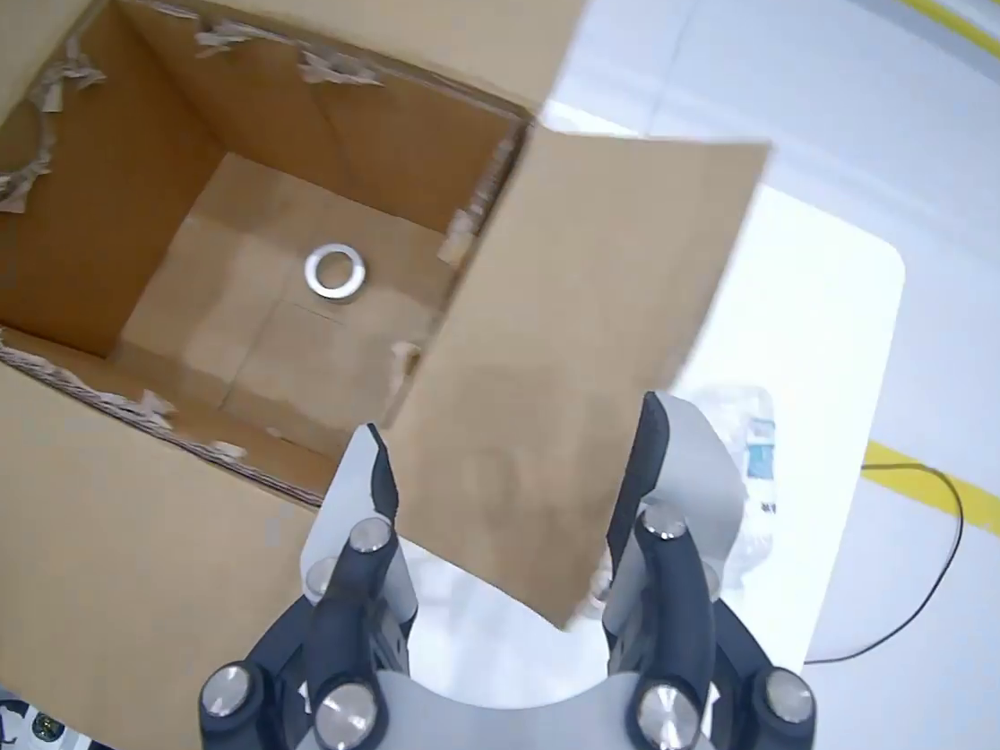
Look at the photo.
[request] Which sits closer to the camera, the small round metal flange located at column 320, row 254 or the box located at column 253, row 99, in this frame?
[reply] The box
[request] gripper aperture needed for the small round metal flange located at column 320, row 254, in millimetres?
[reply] 54 millimetres
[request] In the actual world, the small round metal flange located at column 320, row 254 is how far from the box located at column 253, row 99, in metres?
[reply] 0.122 metres
